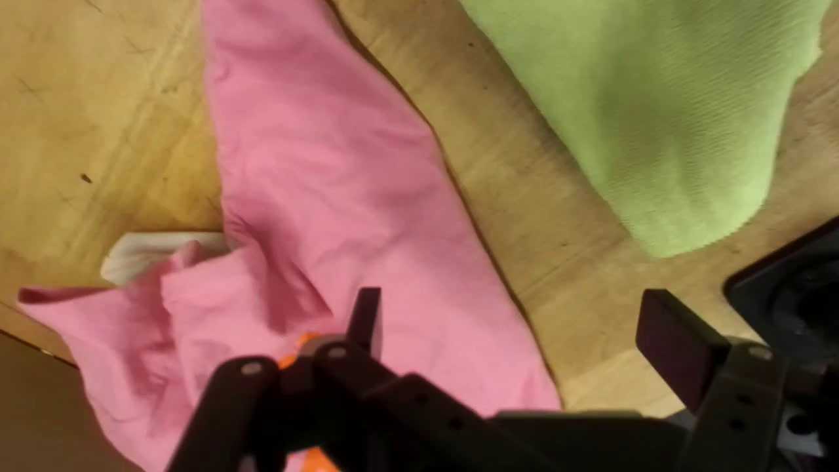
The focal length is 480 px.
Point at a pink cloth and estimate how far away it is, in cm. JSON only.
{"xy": [368, 196], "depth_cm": 25.0}
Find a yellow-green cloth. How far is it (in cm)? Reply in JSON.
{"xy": [674, 104], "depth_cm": 20.2}
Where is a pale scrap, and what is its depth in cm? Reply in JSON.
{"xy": [140, 256], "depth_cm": 29.6}
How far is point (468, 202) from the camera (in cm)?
26.8
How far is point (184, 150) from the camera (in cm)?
25.8
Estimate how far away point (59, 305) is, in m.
0.221
